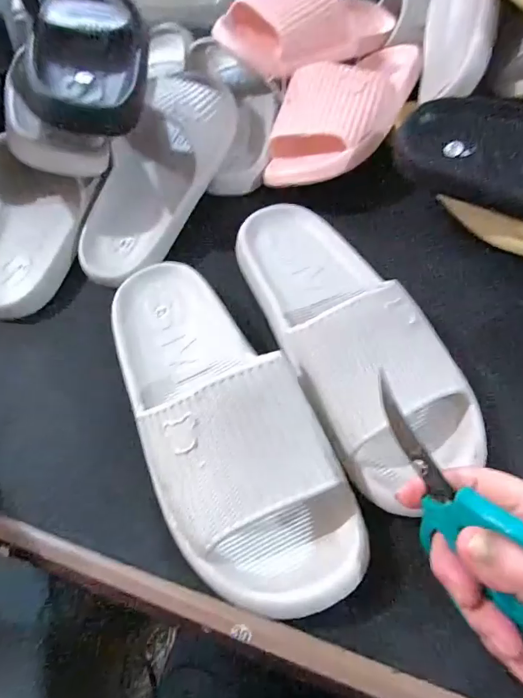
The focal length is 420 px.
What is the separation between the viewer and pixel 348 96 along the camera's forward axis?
41.3 centimetres

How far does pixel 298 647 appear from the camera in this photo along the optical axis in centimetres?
27.2

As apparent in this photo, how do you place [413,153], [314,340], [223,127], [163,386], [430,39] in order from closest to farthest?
[314,340] < [163,386] < [413,153] < [223,127] < [430,39]

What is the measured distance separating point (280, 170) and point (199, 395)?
27.6cm

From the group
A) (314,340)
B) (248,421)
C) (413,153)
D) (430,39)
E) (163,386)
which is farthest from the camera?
(430,39)

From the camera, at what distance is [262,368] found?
260 millimetres

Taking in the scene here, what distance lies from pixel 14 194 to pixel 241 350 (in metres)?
0.306

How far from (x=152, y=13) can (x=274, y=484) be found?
29.33 inches

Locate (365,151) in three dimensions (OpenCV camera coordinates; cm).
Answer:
(10.0, -18.9, 40.6)

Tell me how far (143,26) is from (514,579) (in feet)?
1.793

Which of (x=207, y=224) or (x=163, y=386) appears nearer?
(x=163, y=386)

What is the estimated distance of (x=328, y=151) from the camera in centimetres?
41.0

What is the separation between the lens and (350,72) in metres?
0.420

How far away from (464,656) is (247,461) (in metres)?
0.166

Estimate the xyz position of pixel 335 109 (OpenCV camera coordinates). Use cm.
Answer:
(7.2, -23.5, 41.5)

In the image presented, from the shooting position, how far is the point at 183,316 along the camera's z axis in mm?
357

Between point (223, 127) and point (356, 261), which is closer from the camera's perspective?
point (356, 261)

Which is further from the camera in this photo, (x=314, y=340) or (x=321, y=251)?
(x=321, y=251)

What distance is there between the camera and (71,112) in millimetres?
345

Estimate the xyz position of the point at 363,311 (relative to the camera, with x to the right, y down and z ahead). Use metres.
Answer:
(0.068, -0.025, 0.283)

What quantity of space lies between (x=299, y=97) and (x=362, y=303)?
0.896ft

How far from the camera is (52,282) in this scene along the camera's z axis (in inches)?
15.59

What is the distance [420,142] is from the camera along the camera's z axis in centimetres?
36.6
